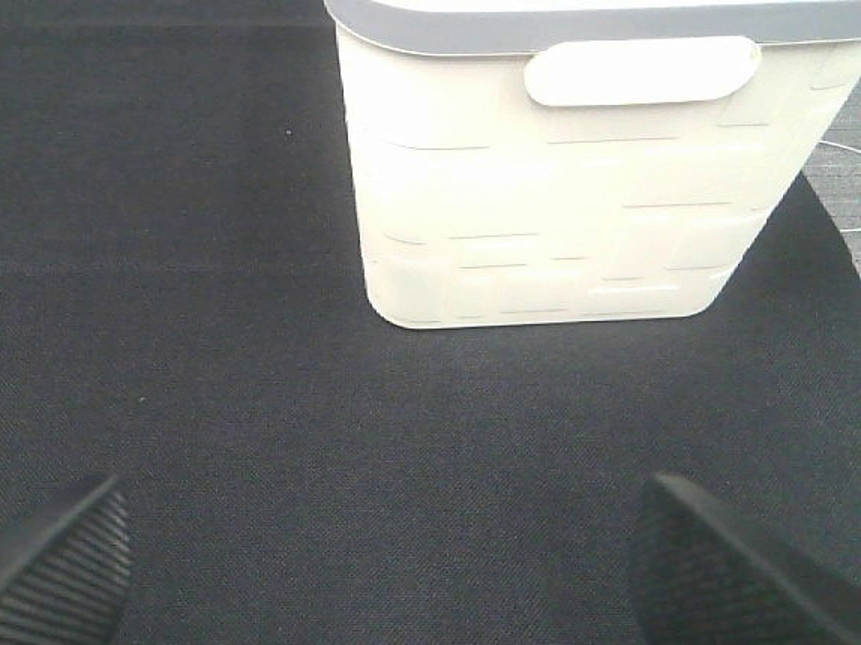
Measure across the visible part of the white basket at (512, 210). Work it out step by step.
Real span ≈ 20.8 cm
Edge pixels: (355, 177), (787, 188)
Span in pixels = sqrt((787 - 355)^2 + (188 - 177)^2) = 432 px
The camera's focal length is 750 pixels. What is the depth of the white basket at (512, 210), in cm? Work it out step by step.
Distance from the camera = focal length * real span / span in pixels = 750 * 20.8 / 432 = 36.1 cm
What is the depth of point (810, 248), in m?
0.49
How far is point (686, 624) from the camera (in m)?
0.10
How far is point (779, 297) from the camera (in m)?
0.46
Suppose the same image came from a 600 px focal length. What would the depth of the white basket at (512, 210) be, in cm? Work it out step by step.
Distance from the camera = focal length * real span / span in pixels = 600 * 20.8 / 432 = 28.9 cm
